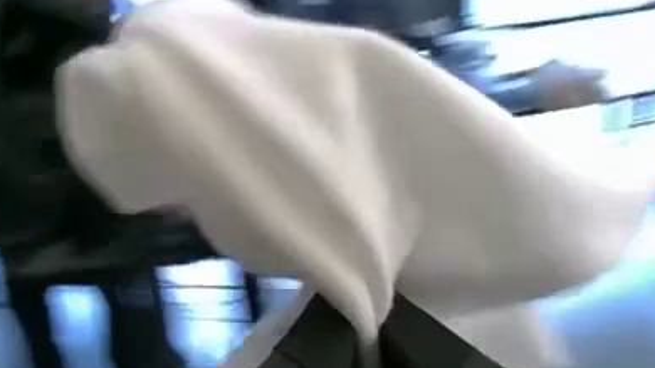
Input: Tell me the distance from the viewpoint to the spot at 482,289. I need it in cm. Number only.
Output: 11.5
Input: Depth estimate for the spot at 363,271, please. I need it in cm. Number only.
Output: 9.5
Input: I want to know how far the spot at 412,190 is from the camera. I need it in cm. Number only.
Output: 11.0
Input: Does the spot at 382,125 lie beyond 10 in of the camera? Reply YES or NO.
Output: NO
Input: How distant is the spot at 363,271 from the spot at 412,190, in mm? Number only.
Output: 23
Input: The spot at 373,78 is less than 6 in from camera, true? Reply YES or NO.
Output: YES
